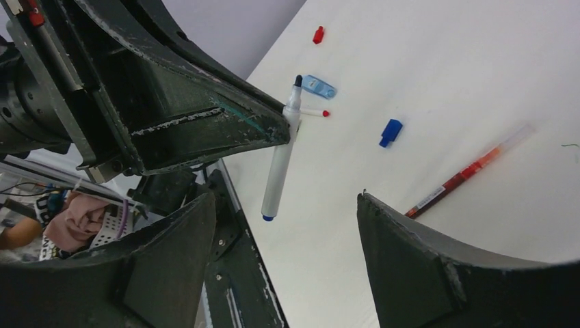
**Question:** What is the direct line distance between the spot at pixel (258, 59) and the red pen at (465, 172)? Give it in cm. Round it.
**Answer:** 60 centimetres

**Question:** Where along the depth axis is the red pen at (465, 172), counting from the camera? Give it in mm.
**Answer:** 262 millimetres

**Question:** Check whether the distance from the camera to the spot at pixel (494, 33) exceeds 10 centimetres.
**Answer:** yes

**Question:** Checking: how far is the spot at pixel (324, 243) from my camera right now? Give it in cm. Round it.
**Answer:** 35 centimetres

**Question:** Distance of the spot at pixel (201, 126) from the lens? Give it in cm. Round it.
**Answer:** 15 centimetres

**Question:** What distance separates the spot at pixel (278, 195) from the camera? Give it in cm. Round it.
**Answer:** 17 centimetres

